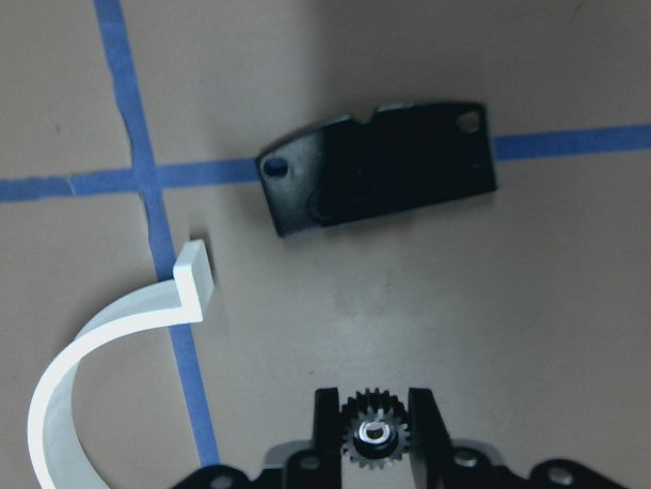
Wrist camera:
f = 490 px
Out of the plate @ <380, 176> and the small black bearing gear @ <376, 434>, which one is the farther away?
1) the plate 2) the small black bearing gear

1

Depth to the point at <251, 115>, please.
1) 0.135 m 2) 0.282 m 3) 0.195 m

3

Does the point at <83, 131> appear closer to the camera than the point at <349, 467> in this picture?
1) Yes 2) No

2

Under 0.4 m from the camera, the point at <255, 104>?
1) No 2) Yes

2

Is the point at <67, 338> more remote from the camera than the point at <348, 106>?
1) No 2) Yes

2

